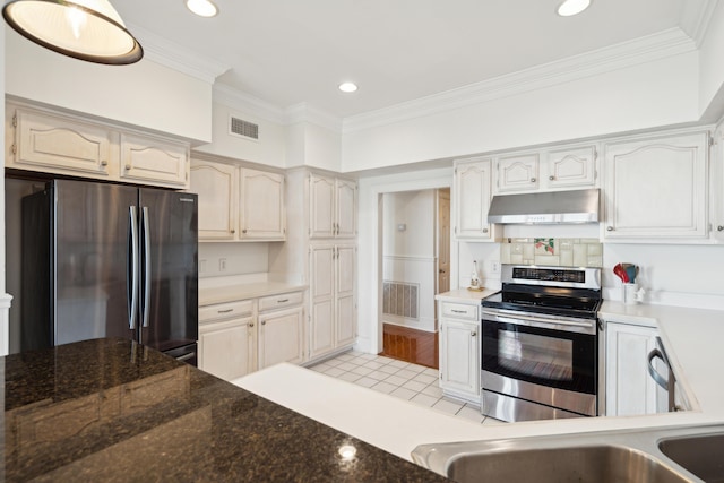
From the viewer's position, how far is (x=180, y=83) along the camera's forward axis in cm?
266

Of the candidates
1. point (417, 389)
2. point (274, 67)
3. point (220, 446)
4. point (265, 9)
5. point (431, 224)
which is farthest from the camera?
point (431, 224)

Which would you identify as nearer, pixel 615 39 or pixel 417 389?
pixel 615 39

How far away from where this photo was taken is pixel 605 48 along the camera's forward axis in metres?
2.51

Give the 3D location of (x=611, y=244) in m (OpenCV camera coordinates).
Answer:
(1.98, 0.03, 2.94)

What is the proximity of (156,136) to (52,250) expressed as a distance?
1039mm

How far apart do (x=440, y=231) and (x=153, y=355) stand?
15.4 ft

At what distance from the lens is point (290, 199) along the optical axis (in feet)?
12.9

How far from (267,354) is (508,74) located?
10.4 feet

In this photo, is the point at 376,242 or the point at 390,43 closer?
the point at 390,43

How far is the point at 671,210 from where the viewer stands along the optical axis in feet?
8.16

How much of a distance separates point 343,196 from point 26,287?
2832mm

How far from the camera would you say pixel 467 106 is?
3.21 metres

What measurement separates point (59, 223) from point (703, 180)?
3.85m

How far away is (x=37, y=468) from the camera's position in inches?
21.5

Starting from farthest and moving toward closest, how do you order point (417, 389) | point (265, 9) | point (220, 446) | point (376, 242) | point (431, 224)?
point (431, 224)
point (376, 242)
point (417, 389)
point (265, 9)
point (220, 446)

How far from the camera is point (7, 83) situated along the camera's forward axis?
76.9 inches

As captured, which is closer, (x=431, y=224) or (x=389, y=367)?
(x=389, y=367)

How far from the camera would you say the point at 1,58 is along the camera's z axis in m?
1.64

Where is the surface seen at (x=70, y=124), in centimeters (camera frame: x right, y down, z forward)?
(-175, -70, 223)

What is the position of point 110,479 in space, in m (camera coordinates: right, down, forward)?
(-0.36, 0.34, 0.53)

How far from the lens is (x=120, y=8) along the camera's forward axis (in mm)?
2082

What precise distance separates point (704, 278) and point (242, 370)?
3616mm
